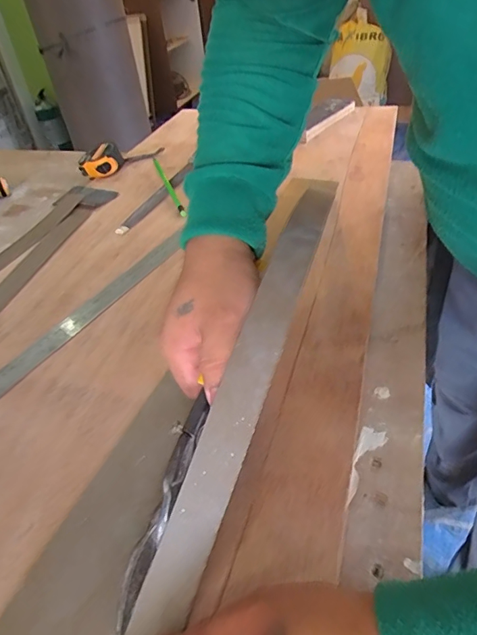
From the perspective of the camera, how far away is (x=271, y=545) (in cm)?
27.4

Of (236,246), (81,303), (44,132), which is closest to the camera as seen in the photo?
(236,246)

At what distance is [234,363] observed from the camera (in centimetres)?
27.4

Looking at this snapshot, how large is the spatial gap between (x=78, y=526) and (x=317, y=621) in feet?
0.532

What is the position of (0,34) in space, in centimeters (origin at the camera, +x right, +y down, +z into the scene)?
(-122.7, -146.3, 217.1)

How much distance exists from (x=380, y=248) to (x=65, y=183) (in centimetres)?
52.9

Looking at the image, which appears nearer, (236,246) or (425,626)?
(425,626)

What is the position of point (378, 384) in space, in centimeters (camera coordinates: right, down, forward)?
(11.5, 5.4, 36.3)

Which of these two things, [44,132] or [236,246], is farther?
[44,132]

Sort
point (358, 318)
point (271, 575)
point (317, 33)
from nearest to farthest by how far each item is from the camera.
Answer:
point (271, 575), point (317, 33), point (358, 318)

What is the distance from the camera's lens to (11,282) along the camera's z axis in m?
0.505

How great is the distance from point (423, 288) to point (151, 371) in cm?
28.1

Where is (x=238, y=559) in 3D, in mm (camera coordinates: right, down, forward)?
(0, 142, 270)

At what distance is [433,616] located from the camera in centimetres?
19.5

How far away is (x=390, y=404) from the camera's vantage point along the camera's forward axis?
347mm

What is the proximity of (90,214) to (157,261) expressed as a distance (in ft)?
0.556

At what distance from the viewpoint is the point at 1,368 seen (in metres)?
0.403

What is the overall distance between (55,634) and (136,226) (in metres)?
0.436

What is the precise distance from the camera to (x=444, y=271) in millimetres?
525

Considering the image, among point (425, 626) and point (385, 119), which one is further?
point (385, 119)

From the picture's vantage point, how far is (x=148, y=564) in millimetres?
257

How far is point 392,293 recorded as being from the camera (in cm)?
44.1

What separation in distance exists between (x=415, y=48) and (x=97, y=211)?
47.9 centimetres
